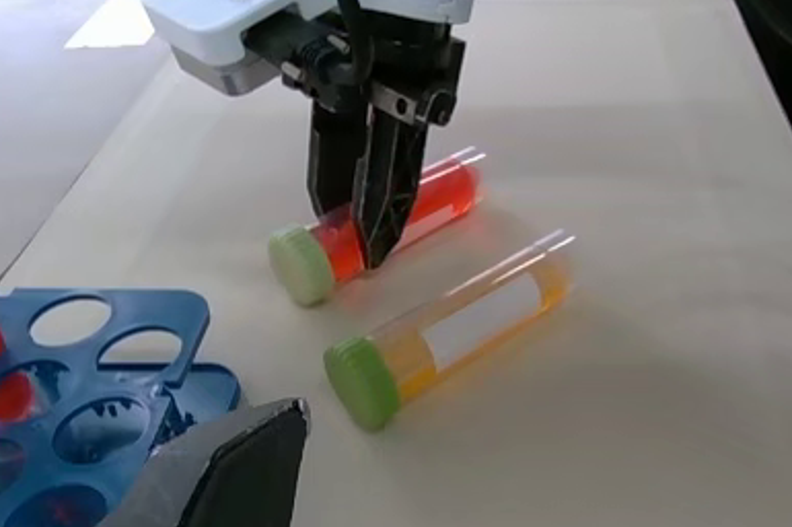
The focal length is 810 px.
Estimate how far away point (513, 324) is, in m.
0.34
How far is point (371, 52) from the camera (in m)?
0.28
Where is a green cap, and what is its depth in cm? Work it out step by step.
Pixel: (358, 373)
Endpoints: (342, 341), (383, 424)
Span in the image = sqrt((383 - 342)^2 + (424 - 341)^2) = 93 px
Physical span ≈ 3.5 cm
Distance = focal length * physical span / span in the image = 810 * 3.5 / 93 = 30.5 cm
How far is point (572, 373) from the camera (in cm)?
32.6
